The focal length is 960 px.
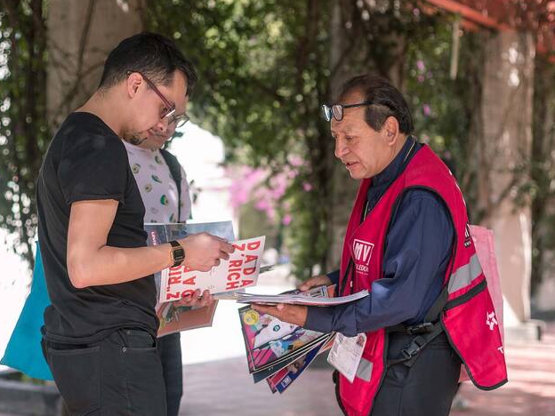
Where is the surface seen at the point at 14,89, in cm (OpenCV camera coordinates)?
(-194, -88, 711)

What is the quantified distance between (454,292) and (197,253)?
77cm

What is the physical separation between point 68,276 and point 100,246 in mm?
179

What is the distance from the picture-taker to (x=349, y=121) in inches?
119

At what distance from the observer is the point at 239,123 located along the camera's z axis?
9.65 m

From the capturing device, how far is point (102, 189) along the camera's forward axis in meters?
2.43

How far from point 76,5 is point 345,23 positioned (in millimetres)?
3465

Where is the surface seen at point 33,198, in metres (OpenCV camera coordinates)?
(-1.87, -0.07, 7.35)

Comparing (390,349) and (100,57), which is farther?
(100,57)

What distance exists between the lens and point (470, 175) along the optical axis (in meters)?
11.8

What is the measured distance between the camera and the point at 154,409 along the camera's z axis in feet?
8.55

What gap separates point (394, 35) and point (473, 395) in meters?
3.26

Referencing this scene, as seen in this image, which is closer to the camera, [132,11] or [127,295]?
[127,295]

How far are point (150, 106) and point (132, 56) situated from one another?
0.15m

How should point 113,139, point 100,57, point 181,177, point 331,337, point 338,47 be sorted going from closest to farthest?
point 113,139, point 331,337, point 181,177, point 100,57, point 338,47

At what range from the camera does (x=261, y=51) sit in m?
10.5

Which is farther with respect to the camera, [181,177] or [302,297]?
[181,177]

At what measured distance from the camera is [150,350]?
265cm

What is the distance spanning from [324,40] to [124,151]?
7.88 meters

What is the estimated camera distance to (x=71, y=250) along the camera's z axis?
7.96 feet

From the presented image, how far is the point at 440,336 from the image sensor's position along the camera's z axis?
9.46 ft

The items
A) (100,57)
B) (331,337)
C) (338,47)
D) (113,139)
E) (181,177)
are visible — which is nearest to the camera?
(113,139)

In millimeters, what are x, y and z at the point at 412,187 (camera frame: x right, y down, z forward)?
(399, -62, 2837)
